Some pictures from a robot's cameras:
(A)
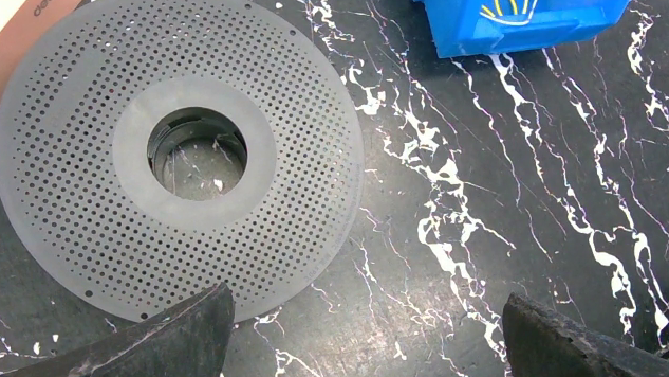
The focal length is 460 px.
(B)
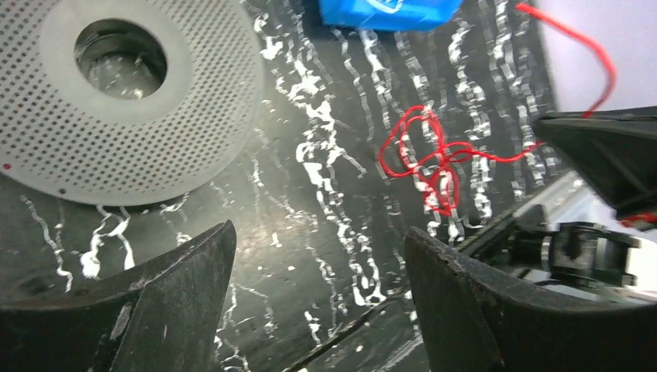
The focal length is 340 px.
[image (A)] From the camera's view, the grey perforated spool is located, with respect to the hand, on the left.
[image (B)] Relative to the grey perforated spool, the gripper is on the right.
